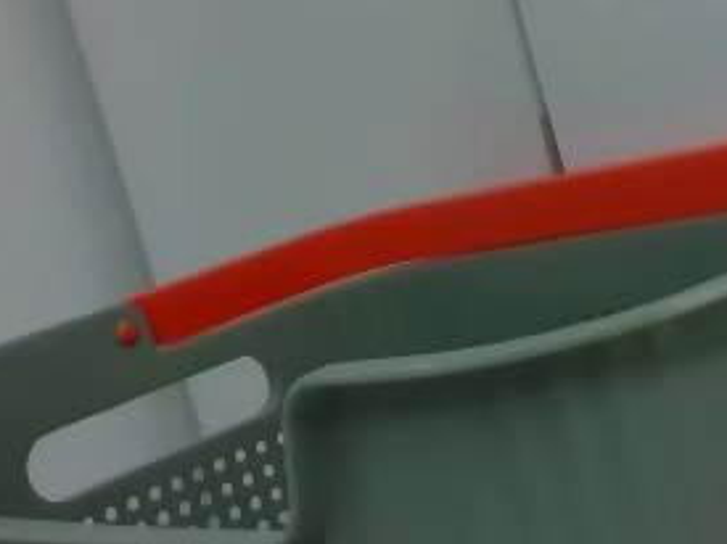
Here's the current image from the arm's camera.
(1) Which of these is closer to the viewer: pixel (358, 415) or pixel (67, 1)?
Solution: pixel (358, 415)
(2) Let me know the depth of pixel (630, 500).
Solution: 28.6 cm
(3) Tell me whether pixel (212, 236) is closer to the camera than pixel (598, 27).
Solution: no
